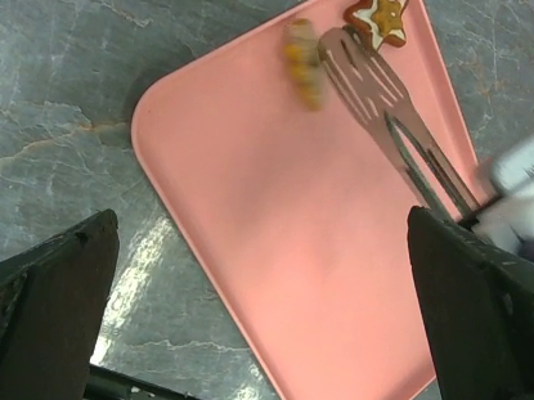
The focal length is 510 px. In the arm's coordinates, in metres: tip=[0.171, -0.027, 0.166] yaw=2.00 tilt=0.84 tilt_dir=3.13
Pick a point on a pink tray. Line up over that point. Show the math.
Pink tray: at (287, 202)
Spot straight below the gripper: (146, 163)
Error right in the picture ~ 0.093 m
Error up in the picture ~ -0.033 m
Picture right, in the arm's axes = (cos(yaw), sin(yaw)) = (cos(2.00), sin(2.00)) = (-0.416, 0.909)
Picture up, in the arm's axes = (-sin(yaw), cos(yaw)) = (-0.909, -0.416)
Move = error right * picture right + error up * picture up = 0.093 * (-0.416, 0.909) + (-0.033) * (-0.909, -0.416) = (-0.009, 0.098) m
Target = tip + move = (0.171, -0.027) + (-0.009, 0.098) = (0.162, 0.071) m
Length of the move = sqrt((-0.009)**2 + 0.098**2) = 0.098 m
Already lined up (within 0.02 m)? 0.098 >= 0.02, so no
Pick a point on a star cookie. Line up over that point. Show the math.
Star cookie: at (376, 14)
Spot straight below the gripper: (146, 163)
Error right in the picture ~ 0.150 m
Error up in the picture ~ 0.091 m
Picture right, in the arm's axes = (cos(yaw), sin(yaw)) = (cos(2.00), sin(2.00)) = (-0.416, 0.909)
Picture up, in the arm's axes = (-sin(yaw), cos(yaw)) = (-0.909, -0.416)
Move = error right * picture right + error up * picture up = 0.150 * (-0.416, 0.909) + 0.091 * (-0.909, -0.416) = (-0.145, 0.098) m
Target = tip + move = (0.171, -0.027) + (-0.145, 0.098) = (0.026, 0.071) m
Length of the move = sqrt((-0.145)**2 + 0.098**2) = 0.175 m
Already lined up (within 0.02 m)? 0.175 >= 0.02, so no
